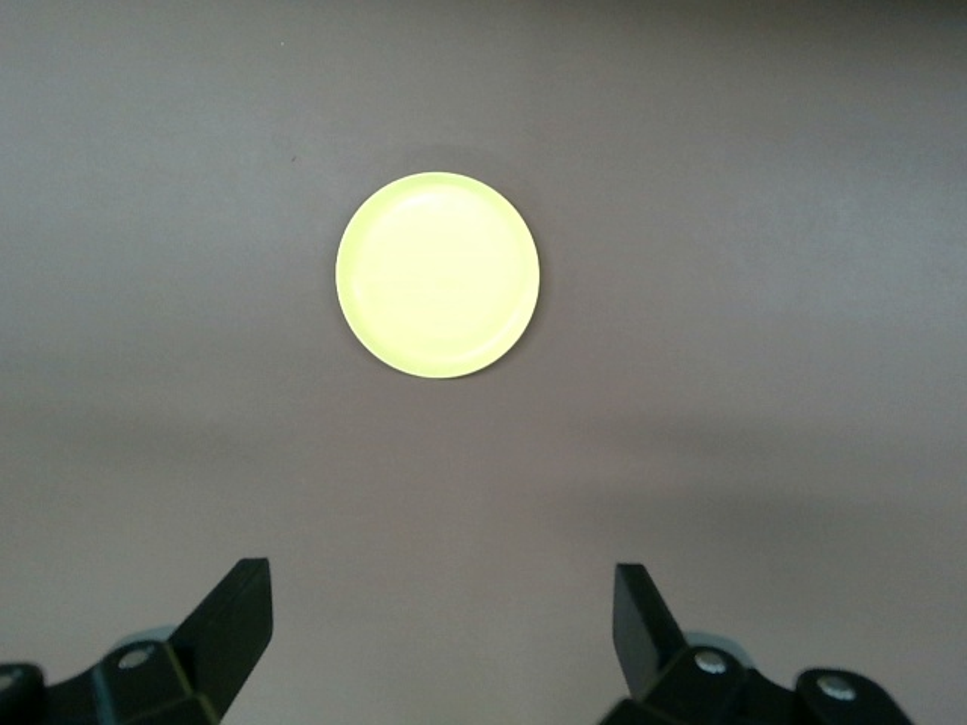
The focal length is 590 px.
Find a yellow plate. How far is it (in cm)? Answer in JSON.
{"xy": [438, 271], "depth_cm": 53.8}
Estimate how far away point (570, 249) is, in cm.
53.8
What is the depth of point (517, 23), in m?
0.512
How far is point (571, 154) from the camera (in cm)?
52.6
